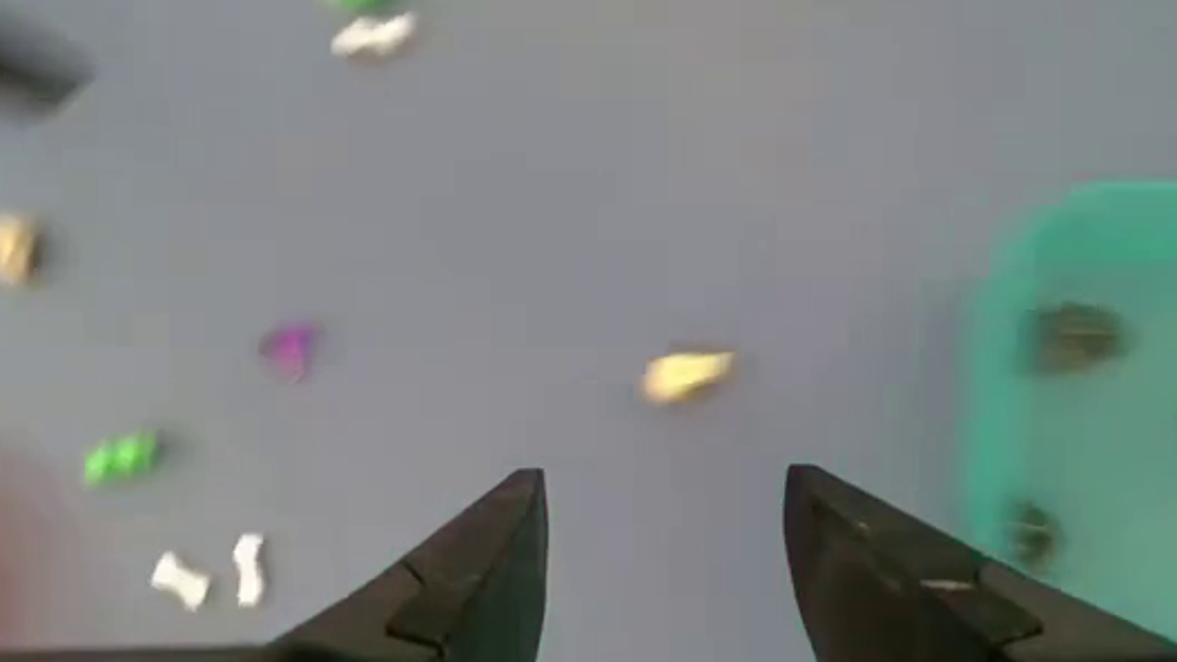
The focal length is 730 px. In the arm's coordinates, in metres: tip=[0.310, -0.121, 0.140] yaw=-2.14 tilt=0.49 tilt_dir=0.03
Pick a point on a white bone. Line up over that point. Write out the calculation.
White bone: pixel (179, 580)
Where the gripper would land: (748, 460)
Gap right in the image ≈ -0.236 m
Gap up in the image ≈ -0.056 m
Image right, in the arm's axes = (cos(yaw), sin(yaw)) = (cos(-2.14), sin(-2.14)) = (-0.539, -0.842)
Image up, in the arm's axes = (-sin(yaw), cos(yaw)) = (0.842, -0.539)
Move = gap right × image right + gap up × image up = -0.236 × (-0.539, -0.842) + (-0.056) × (0.842, -0.539) = (0.080, 0.229) m
New position = tip + move = (0.310, -0.121) + (0.080, 0.229) = (0.390, 0.108) m
Distance to move = √(0.080² + 0.229²) = 0.243 m
Lined up before moving (within 0.02 m)? 0.243 ≥ 0.02, so no
